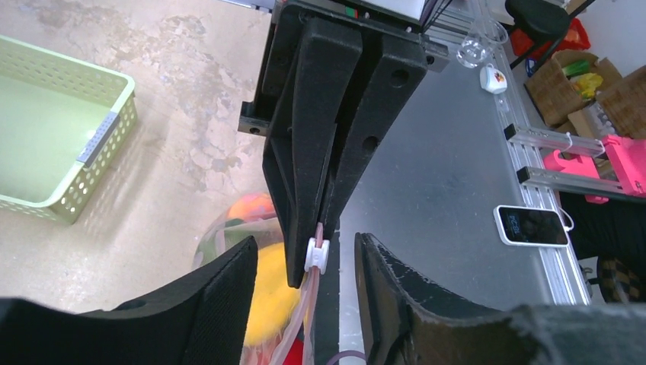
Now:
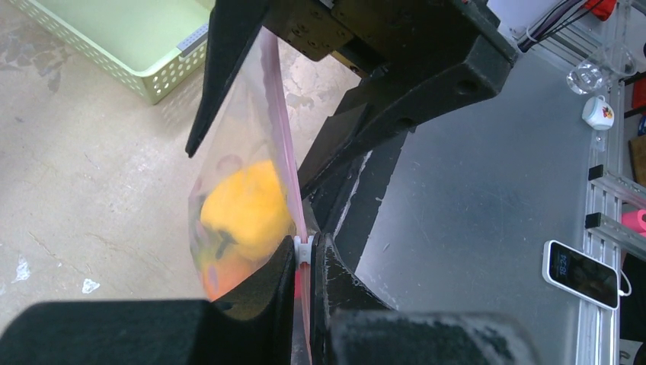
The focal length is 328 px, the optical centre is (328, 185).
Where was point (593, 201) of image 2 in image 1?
[517, 156]
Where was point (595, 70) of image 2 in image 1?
[476, 44]
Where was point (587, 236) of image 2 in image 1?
[524, 189]
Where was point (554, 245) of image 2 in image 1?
[501, 209]
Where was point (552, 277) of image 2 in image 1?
[510, 239]
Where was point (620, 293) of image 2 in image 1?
[566, 229]
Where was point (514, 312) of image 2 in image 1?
[491, 284]
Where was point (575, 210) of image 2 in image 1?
[506, 171]
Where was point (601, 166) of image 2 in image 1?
[512, 125]
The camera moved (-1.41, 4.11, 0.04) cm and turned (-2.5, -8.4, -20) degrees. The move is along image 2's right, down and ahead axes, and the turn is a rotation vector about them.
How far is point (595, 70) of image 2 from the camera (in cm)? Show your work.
In image 1: (476, 44)
Lens distortion: small
Without the rotation = (476, 44) rotated by (2.5, 8.4, 20) degrees = (589, 88)
Shift in y = 88 - 70 = 18 px
Pixels from centre = 88 - 185 = -97 px
Depth = (focal length * move down - pixels from centre * move ahead) / shift = (328 * 4.11 - (-97) * 0.04) / 18 = (1348.08 - (-3.88)) / 18 = 1351.96 / 18 = 75.1 cm
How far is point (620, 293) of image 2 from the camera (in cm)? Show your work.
In image 1: (566, 229)
Lens distortion: small
Without the rotation = (566, 229) rotated by (2.5, 8.4, 20) degrees = (612, 316)
Shift in y = 316 - 293 = 23 px
Pixels from centre = 316 - 185 = 131 px
Depth = (focal length * move down - pixels from centre * move ahead) / shift = (328 * 4.11 - 131 * 0.04) / 23 = (1348.08 - 5.24) / 23 = 1342.84 / 23 = 58.4 cm
